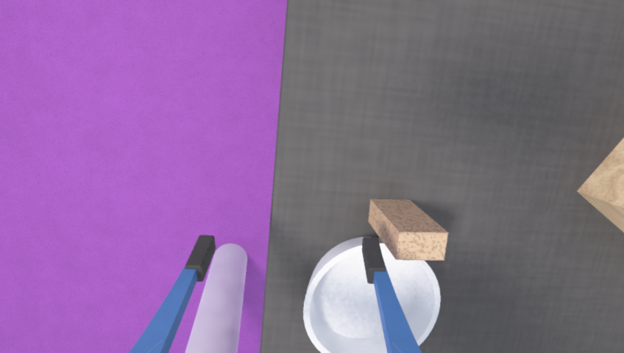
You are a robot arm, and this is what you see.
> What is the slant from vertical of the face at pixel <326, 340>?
around 13°
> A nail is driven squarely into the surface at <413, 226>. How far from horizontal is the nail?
around 0°
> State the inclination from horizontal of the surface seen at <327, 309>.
around 0°
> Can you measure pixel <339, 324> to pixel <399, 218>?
around 8 centimetres
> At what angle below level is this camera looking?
around 75°
